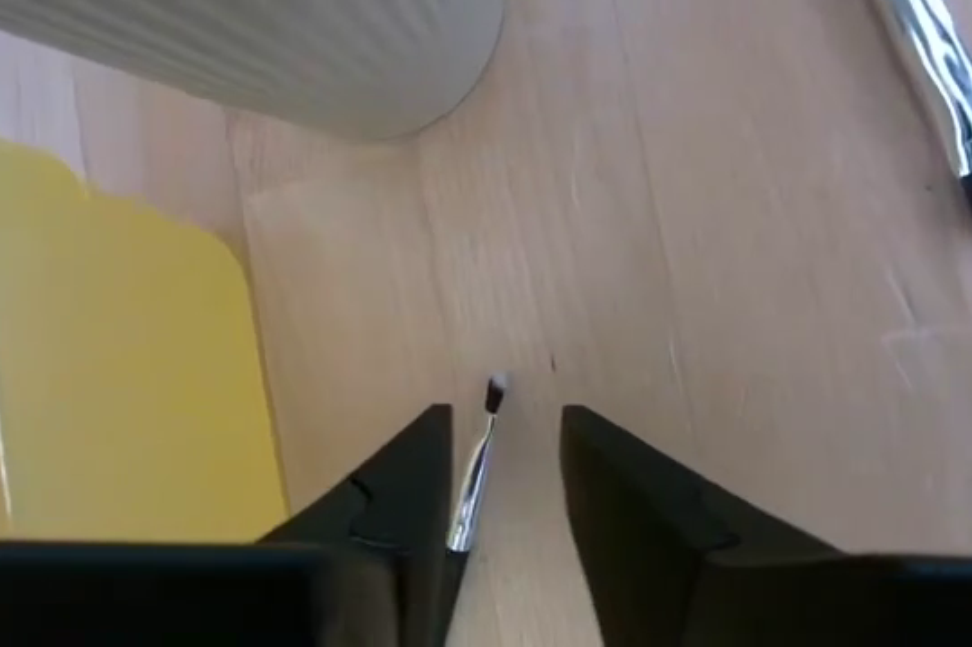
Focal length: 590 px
(1) If I want to set a napkin beside the ribbed grey cup at (267, 51) on the side away from the thin brush at (478, 471), which side of the ribbed grey cup at (267, 51) is that in the image, left or right?
Solution: left
(2) Which side of the frame, right or left, is free of the ribbed grey cup at (267, 51)?
Solution: right
(3) Printing this photo line by line beginning at the top, would the thin brush at (478, 471) start printing earlier than the ribbed grey cup at (267, 51)?
Solution: no
(4) A robot ignoring depth compares the image sizes of the ribbed grey cup at (267, 51) and the thin brush at (478, 471). Would it overestimate or underestimate the true size of the ribbed grey cup at (267, 51) relative to the thin brush at (478, 471)?
Solution: overestimate
(5) Suppose the ribbed grey cup at (267, 51) and the thin brush at (478, 471) were aligned directly in front of the lens, one behind the other. Which would hide the other, the ribbed grey cup at (267, 51) or the thin brush at (478, 471)?
Solution: the ribbed grey cup
